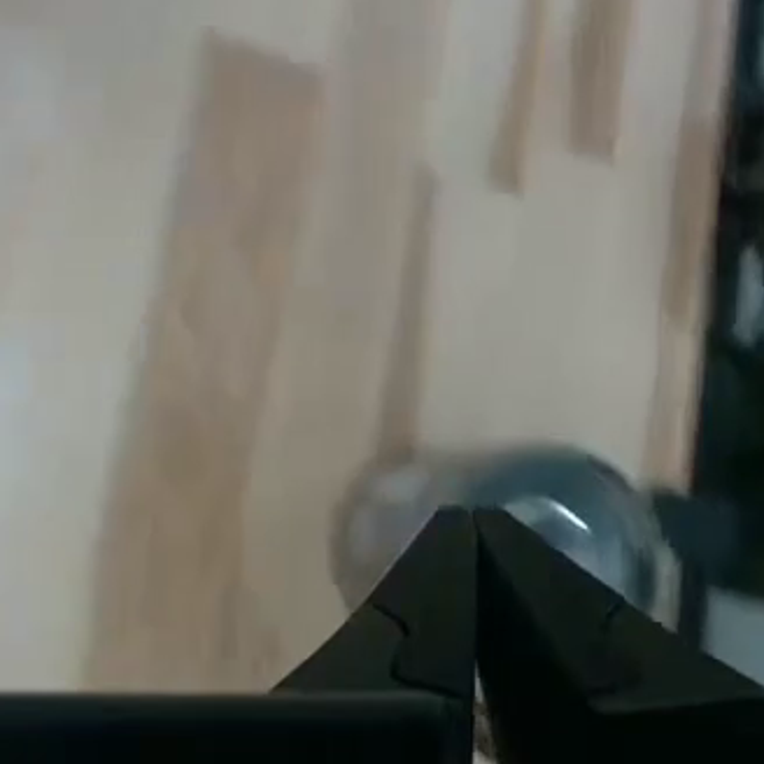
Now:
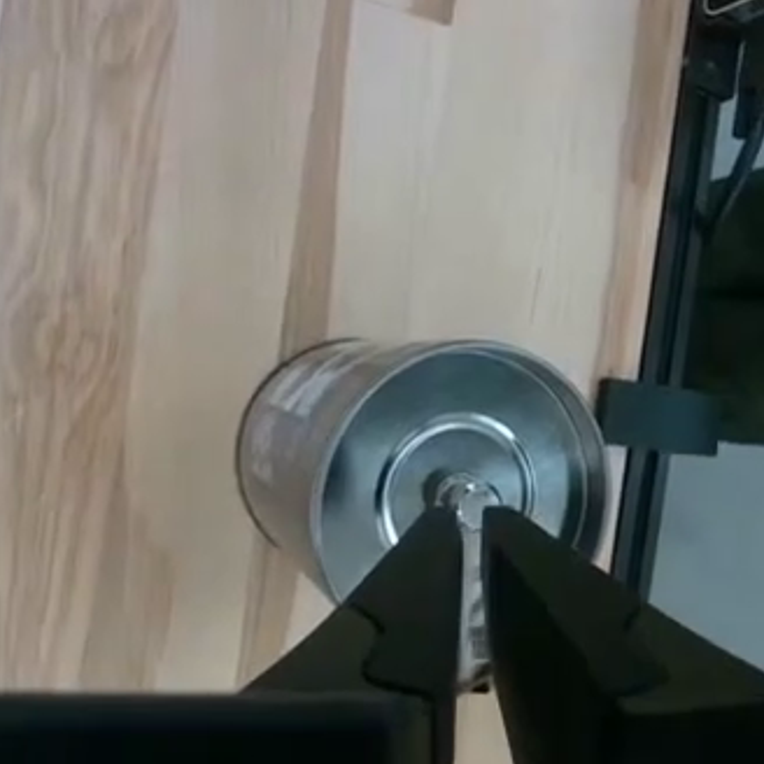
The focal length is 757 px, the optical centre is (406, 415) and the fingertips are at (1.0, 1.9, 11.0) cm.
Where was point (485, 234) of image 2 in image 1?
[547, 359]
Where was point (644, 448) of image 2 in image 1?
[692, 562]
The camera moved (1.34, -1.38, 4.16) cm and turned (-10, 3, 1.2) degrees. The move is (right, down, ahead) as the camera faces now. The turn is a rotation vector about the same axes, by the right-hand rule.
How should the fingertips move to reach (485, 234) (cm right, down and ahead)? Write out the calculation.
Same point in image 1: (547, 359)
Lens distortion: small
Without the rotation = (547, 359) rotated by (10, -3, -1.2) degrees = (507, 221)
Disparity in x = 507 - 485 = 22 px
Pixels from centre = 507 - 406 = 101 px
Depth = (focal length * move right - pixels from centre * move ahead) / disparity = (757 * 1.34 - 101 * 4.16) / 22 = (1014.38 - 420.16) / 22 = 594.22 / 22 = 27.0 cm
Right of the camera = (x - centre x) * depth / focal length = (485 - 406) * 27.0 / 757 = 2.8 cm
Down from the camera = (y - centre y) * depth / focal length = (234 - 415) * 27.0 / 757 = -6.5 cm
Offset = (right, down, depth) - fingertips = (2.8, -6.5, 27.0) - (1.0, 1.9, 11.0) = (1.8, -8.4, 16.0) cm
If I closed now, would that point be between the fingertips? no
